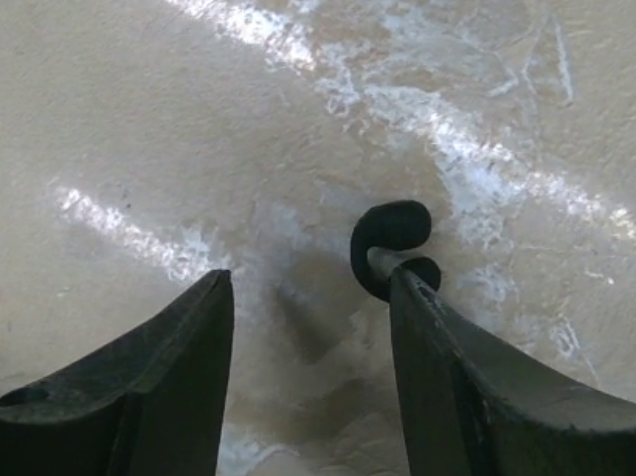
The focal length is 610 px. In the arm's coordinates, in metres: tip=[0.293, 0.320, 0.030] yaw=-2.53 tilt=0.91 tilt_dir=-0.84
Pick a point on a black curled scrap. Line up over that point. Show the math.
Black curled scrap: pixel (399, 225)
Spot straight below the gripper: (321, 278)
Error right in the picture ≈ 0.021 m
Error up in the picture ≈ 0.014 m
Picture right, in the arm's axes = (cos(yaw), sin(yaw)) = (cos(-2.53), sin(-2.53)) = (-0.819, -0.574)
Picture up, in the arm's axes = (-sin(yaw), cos(yaw)) = (0.574, -0.819)
Move = error right × picture right + error up × picture up = 0.021 × (-0.819, -0.574) + 0.014 × (0.574, -0.819) = (-0.009, -0.024) m
Goal = tip + move = (0.293, 0.320) + (-0.009, -0.024) = (0.284, 0.296) m
Length of the move = √((-0.009)² + (-0.024)²) = 0.026 m
Lined up to begin with (within 0.02 m)? 0.026 ≥ 0.02, so no
